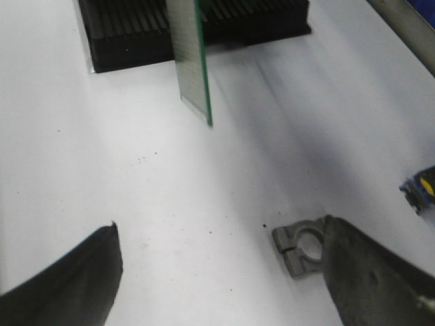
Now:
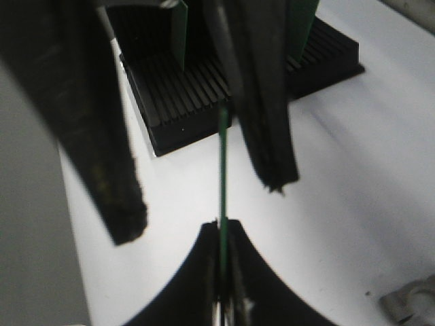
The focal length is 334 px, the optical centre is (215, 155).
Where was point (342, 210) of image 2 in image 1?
[261, 154]
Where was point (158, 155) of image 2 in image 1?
[96, 72]
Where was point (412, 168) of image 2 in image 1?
[328, 128]
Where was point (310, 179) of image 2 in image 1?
[239, 123]
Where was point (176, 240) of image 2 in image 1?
[101, 155]
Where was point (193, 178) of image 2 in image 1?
[129, 102]
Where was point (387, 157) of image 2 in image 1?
[310, 116]
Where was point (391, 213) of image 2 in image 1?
[301, 163]
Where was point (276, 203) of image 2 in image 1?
[205, 138]
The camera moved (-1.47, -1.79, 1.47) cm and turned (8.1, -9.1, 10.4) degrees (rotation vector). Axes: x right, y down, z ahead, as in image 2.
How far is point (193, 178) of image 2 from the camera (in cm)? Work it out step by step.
Match in image 1: (129, 102)
Lens distortion: small
Corrected for the turn = (129, 102) rotated by (-8.1, 9.1, -10.4) degrees = (181, 161)
Parallax in y = 161 - 178 = -17 px
Pixels from centre = 161 - 155 = 6 px
Depth = (focal length * move down - pixels from centre * move ahead) / parallax = (334 * (-1.79) - 6 * 1.47) / (-17) = (-597.86 - 8.82) / (-17) = -606.68 / (-17) = 35.7 cm
